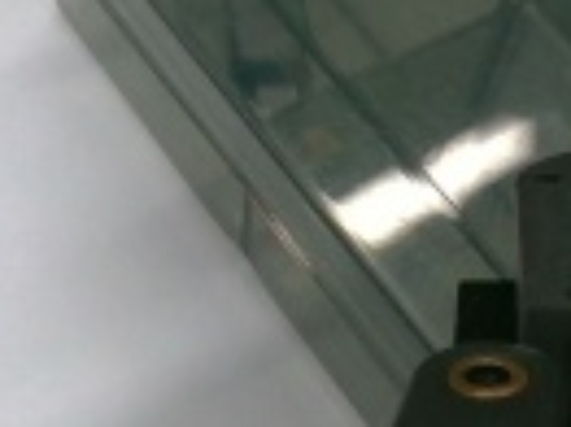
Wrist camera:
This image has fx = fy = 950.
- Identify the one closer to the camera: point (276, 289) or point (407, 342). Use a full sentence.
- Comparing point (276, 289) with point (407, 342), the nearer to the camera is point (407, 342).
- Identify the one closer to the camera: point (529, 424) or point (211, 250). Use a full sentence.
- Comparing point (529, 424) with point (211, 250), the nearer to the camera is point (529, 424).
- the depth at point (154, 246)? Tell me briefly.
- The depth at point (154, 246) is 16.5 centimetres.
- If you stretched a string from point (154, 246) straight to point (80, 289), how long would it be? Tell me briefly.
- The Euclidean distance from point (154, 246) to point (80, 289) measures 1.3 centimetres.
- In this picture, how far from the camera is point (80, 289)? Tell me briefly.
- From the lens, point (80, 289) is about 16.0 centimetres away.
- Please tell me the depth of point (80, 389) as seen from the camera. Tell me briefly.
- The distance from the camera to point (80, 389) is 15.2 centimetres.
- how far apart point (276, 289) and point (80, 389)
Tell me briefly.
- The distance from point (276, 289) to point (80, 389) is 3.2 centimetres.
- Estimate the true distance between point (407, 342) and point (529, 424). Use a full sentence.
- Measured in 3D, the distance from point (407, 342) to point (529, 424) is 4.9 centimetres.
